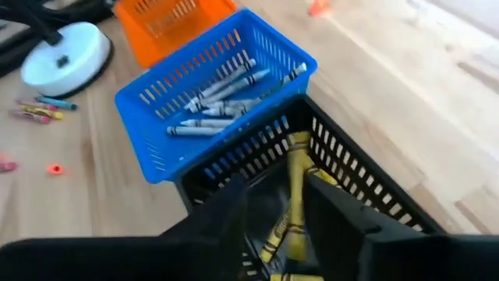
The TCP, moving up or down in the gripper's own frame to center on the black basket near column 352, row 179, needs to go 3.1cm down.
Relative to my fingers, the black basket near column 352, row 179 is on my right.
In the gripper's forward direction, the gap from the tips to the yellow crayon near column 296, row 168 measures 8.7cm.
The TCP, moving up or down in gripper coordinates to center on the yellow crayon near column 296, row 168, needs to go 3.7cm down.
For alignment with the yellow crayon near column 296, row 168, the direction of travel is right.
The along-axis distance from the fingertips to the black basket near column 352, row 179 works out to 5.8cm.
